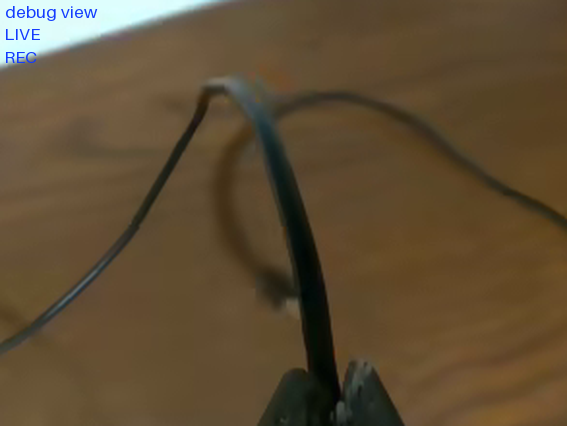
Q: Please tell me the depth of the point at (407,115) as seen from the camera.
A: 44.3 cm
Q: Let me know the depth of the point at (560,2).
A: 45.5 cm
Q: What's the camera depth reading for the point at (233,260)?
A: 42.8 cm
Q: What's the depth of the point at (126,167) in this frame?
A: 46.0 cm
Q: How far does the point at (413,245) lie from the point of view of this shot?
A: 41.5 cm
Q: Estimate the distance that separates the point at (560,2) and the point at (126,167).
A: 34.3 cm
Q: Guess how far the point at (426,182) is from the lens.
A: 42.6 cm
